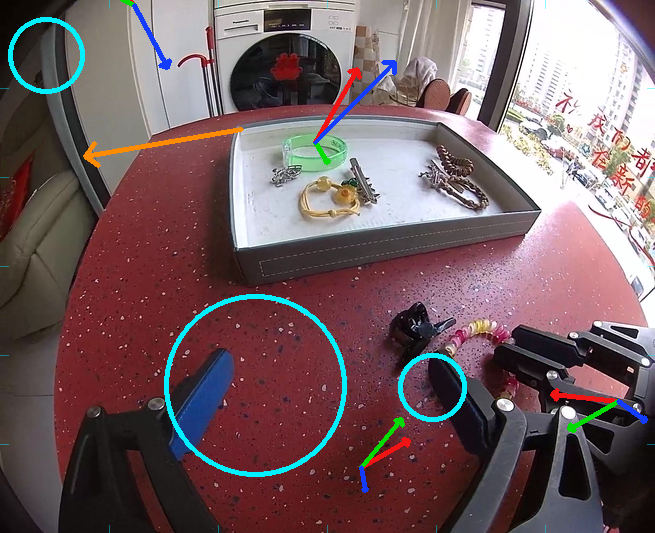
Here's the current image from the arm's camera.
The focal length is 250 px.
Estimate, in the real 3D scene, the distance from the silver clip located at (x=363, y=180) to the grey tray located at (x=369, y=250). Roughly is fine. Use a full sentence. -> A string stretched from the silver clip located at (x=363, y=180) to the grey tray located at (x=369, y=250) would measure 89 millimeters.
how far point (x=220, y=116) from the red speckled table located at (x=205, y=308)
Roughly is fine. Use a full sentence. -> A straight line from point (x=220, y=116) to the red speckled table located at (x=205, y=308) would be 403 millimeters long.
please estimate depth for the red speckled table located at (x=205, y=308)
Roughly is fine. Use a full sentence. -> Along the camera's viewing axis, the red speckled table located at (x=205, y=308) is 153 millimeters out.
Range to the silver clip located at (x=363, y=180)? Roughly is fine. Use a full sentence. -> The silver clip located at (x=363, y=180) lies at roughly 218 millimeters from the camera.
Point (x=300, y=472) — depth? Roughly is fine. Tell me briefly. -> Point (x=300, y=472) is at a depth of 101 millimeters.
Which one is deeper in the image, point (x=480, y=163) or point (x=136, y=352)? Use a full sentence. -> Of the two, point (x=136, y=352) and point (x=480, y=163), the farther is point (x=480, y=163).
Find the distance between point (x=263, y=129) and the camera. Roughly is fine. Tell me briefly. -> Along the camera's viewing axis, point (x=263, y=129) is 258 millimeters out.
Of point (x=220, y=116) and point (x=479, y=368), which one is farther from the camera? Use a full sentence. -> Depth comparison of point (x=479, y=368) and point (x=220, y=116): the farther is point (x=220, y=116).
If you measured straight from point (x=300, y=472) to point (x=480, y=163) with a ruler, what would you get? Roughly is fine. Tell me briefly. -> distance from point (x=300, y=472) to point (x=480, y=163) is roughly 360 millimeters
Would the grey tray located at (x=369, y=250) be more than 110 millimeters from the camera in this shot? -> Yes.
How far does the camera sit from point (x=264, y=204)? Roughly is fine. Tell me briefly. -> From the lens, point (x=264, y=204) is about 209 millimeters away.
